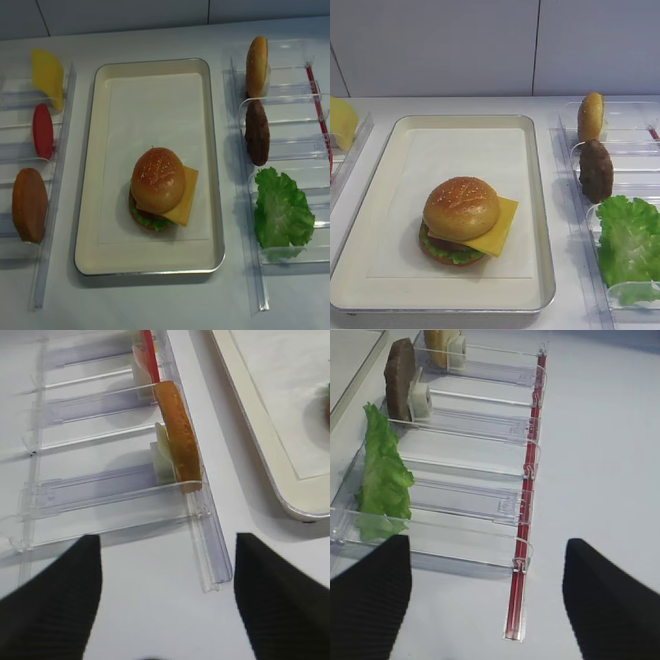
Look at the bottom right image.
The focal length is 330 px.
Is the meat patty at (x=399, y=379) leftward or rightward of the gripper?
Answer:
left
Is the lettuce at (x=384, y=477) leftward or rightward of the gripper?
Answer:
left
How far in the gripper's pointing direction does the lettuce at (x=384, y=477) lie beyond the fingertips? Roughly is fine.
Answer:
15 centimetres
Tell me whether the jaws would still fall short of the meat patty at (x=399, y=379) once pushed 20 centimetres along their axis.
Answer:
yes
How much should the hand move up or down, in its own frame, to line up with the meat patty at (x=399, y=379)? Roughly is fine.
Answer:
up: 4 centimetres
